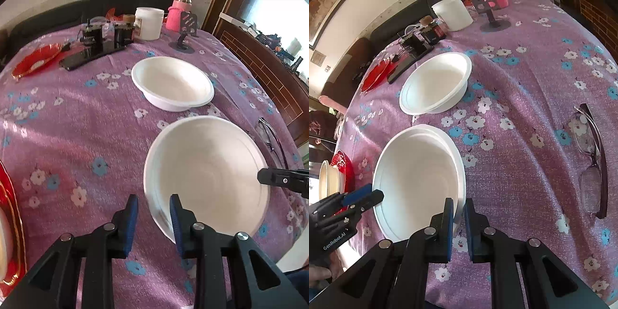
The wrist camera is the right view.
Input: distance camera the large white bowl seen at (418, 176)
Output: approximately 7.5 inches
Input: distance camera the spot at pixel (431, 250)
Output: approximately 2.5 inches
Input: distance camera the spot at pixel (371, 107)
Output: approximately 14.1 inches
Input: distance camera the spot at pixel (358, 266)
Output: approximately 1.6 inches
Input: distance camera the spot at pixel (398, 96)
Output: approximately 11.9 inches
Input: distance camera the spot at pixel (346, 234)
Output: approximately 3.7 inches
